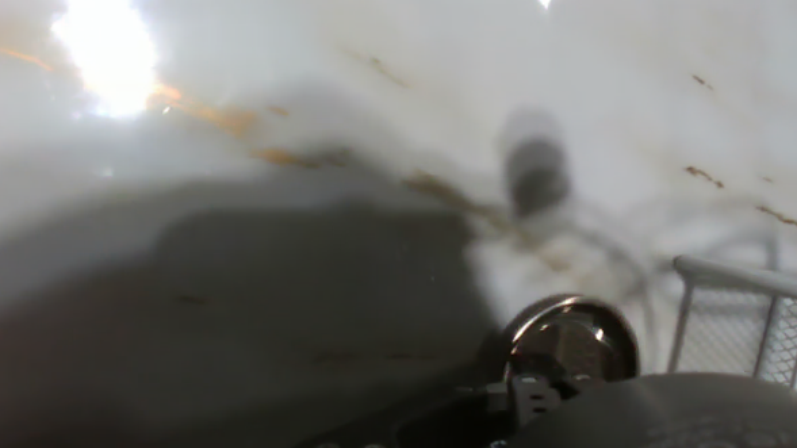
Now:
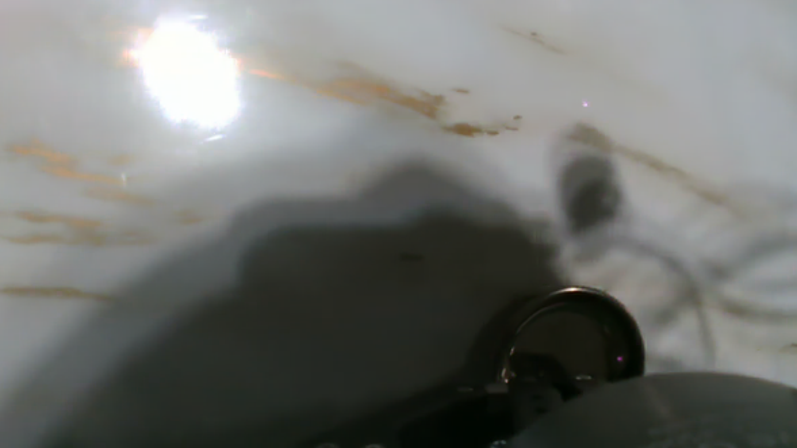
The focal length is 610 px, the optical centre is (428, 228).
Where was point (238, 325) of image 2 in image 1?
out of view
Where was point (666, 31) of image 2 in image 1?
[526, 81]
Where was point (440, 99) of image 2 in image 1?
[251, 118]
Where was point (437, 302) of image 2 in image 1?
[222, 355]
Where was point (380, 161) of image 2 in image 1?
[165, 181]
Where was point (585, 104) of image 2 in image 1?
[427, 148]
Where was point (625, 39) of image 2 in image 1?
[480, 83]
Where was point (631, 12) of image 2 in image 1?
[489, 54]
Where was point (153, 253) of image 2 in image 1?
out of view
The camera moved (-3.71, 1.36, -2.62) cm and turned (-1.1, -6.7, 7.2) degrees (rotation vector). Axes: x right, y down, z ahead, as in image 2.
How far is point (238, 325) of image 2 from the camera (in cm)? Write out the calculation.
Same point in image 1: out of view, so can't triangulate
Depth by eye ≈ 19.2 cm
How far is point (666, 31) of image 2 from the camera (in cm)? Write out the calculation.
Same point in image 1: (526, 81)
Lens distortion: small
Corrected for the turn = (526, 81) rotated by (1.1, 6.7, -7.2) degrees = (581, 49)
Disparity in x = 581 - 666 = -85 px
Pixels from centre = 581 - 428 = 153 px
Depth = (focal length * move right - pixels from centre * move ahead) / disparity = (610 * (-3.71) - 153 * (-2.62)) / (-85) = (-2263.1 - (-400.86)) / (-85) = -1862.24 / (-85) = 21.9 cm
